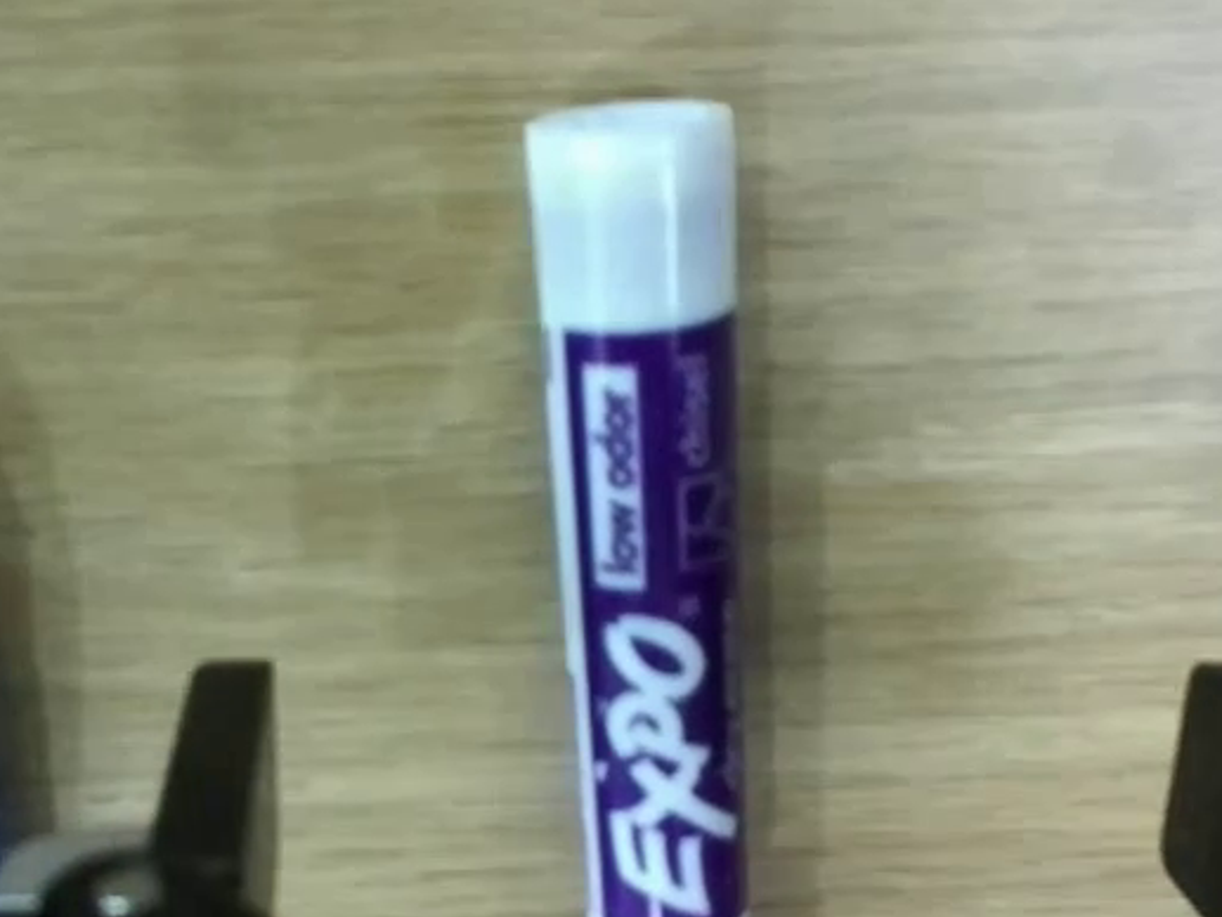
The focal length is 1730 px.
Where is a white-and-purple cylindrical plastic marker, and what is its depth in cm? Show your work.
Pixel: (651, 610)
Edges: (563, 616), (733, 610)
Size in pixels = √((733 - 563)² + (616 - 610)²) = 170 px
True size ≈ 1.6 cm
Depth = focal length × true size / size in pixels = 1730 × 1.6 / 170 = 16.3 cm
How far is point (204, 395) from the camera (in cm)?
17.1
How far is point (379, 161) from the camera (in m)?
0.163
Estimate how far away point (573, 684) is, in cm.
18.3
